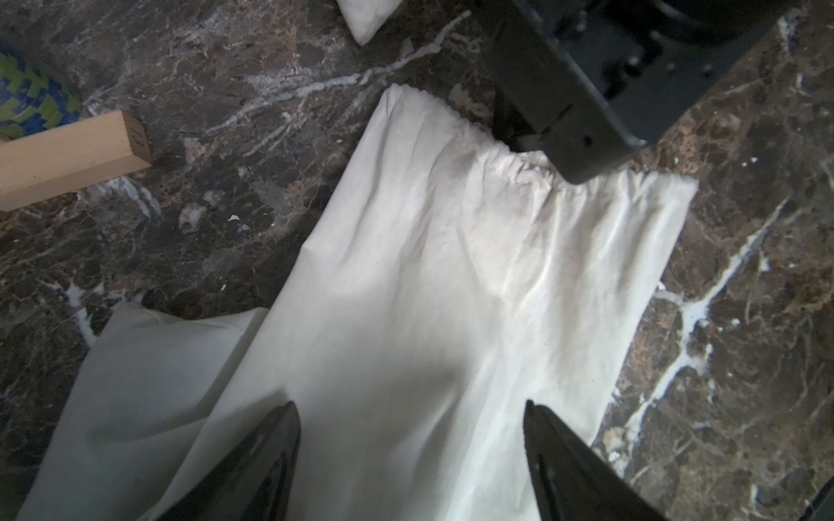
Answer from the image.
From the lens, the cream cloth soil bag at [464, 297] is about 4.8 inches away.
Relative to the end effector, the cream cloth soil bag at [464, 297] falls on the right.
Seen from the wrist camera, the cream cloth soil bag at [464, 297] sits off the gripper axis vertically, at 0.7 inches up.
